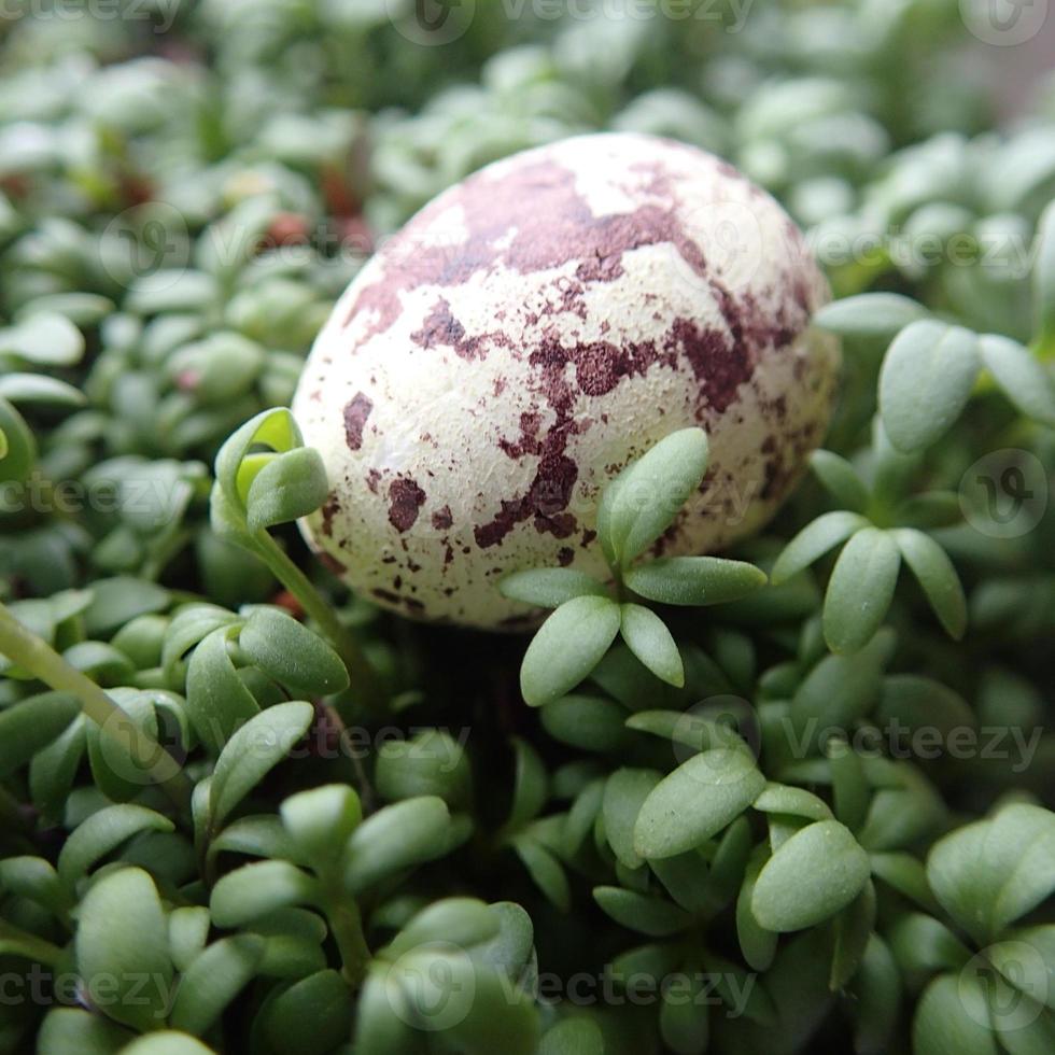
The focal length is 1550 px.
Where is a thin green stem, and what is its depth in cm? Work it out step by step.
Position in the image: (325, 622)
Opposite edges: (258, 532), (383, 704)
Size in the image = √((383 − 258)² + (704 − 532)²) = 213 px
Actual size ≈ 1.1 cm
Depth = focal length × actual size ÷ size in the image = 1550 × 1.1 ÷ 213 = 8.0 cm
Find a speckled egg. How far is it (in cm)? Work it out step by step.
Position in the image: (561, 371)
Opposite edges: (303, 526), (798, 234)
Size in the image = √((798 − 303)² + (526 − 234)²) = 575 px
Actual size ≈ 3.1 cm
Depth = focal length × actual size ÷ size in the image = 1550 × 3.1 ÷ 575 = 8.4 cm
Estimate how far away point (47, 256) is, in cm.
10.2
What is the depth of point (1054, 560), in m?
0.098
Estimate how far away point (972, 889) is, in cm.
7.6
